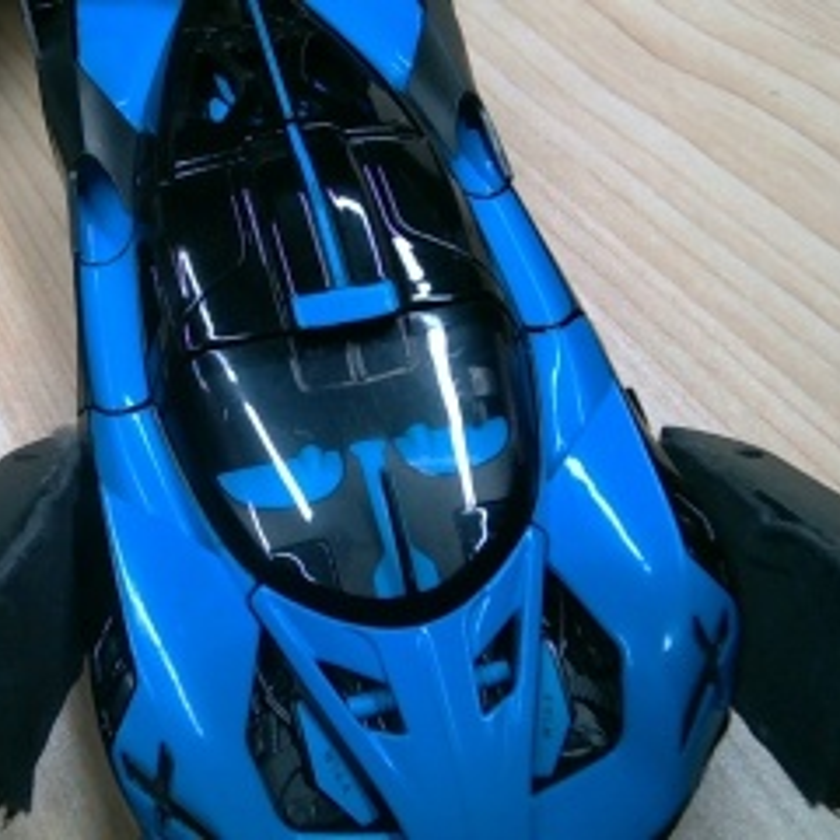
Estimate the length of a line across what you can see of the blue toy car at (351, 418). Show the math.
Physical size ≈ 5.6 cm
Opposite edges: (87, 444), (624, 392)
Size in pixels = √((624 - 87)² + (444 - 392)²) = 540 px
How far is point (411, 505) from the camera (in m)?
0.074
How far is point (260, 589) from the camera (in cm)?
7.2
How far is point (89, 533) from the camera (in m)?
0.081
